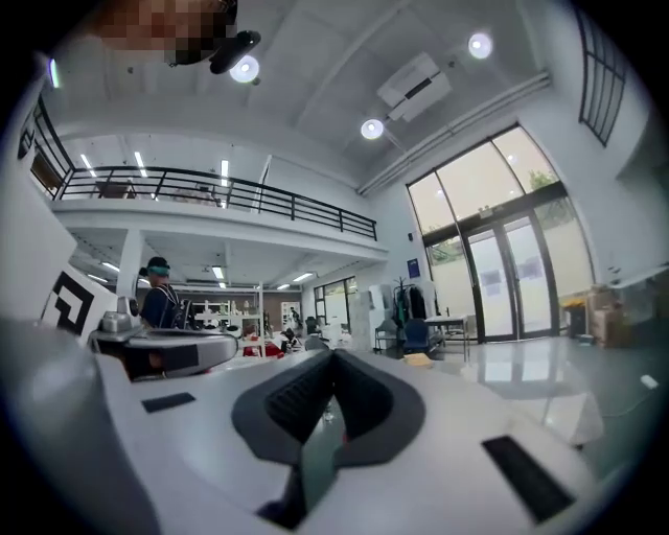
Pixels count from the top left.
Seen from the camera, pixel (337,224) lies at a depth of 3.92 m.
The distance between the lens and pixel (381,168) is 4.31 m.
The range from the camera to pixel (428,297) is 3.13 m.
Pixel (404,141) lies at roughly 3.49 m from the camera.
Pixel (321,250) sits 3.04 m from the camera.
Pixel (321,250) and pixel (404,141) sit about 3.90 m from each other.
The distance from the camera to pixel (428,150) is 3.06 m.
